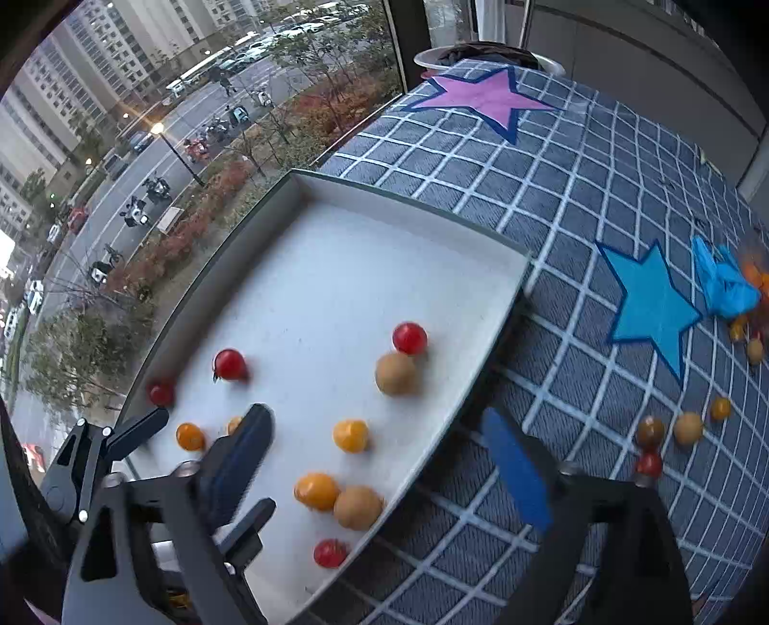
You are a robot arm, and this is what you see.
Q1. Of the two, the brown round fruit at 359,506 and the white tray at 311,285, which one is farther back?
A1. The white tray

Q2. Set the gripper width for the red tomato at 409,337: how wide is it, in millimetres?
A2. 20 mm

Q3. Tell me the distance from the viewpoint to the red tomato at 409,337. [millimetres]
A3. 169 mm

